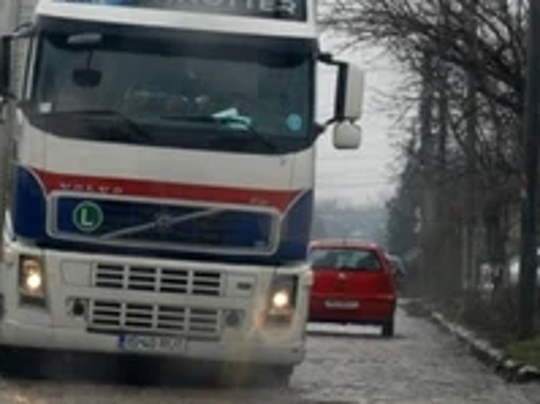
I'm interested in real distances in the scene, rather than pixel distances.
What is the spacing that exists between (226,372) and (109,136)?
2.74 m

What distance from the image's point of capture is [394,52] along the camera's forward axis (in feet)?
105

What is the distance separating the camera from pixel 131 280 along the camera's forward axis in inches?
721

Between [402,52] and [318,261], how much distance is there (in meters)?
6.96

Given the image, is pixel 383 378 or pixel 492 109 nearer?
pixel 383 378

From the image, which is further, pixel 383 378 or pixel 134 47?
pixel 383 378

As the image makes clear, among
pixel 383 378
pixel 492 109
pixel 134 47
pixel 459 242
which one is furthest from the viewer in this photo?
pixel 459 242

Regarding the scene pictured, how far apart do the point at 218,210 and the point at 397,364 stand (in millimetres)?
8203

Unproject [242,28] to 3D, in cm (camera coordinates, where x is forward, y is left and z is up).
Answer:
(1843, 22, 144)

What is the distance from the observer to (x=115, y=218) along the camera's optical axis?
1821cm

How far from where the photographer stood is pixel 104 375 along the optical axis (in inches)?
837

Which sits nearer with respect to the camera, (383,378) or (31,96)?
(31,96)

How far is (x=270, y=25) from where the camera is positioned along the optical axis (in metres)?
18.5

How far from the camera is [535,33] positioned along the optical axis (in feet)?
95.3

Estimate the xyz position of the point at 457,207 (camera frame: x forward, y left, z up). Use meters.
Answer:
(57.03, -4.76, -0.13)

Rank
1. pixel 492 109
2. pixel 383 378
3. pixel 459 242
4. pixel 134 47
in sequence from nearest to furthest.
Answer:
1. pixel 134 47
2. pixel 383 378
3. pixel 492 109
4. pixel 459 242

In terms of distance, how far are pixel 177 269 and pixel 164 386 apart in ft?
5.86

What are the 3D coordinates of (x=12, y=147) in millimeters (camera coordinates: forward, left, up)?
(19184, 2228, 468)

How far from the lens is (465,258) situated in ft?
180

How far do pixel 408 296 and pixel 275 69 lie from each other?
2231 inches

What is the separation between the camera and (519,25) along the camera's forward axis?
3240 centimetres

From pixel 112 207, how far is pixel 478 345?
534 inches

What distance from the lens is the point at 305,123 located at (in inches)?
735
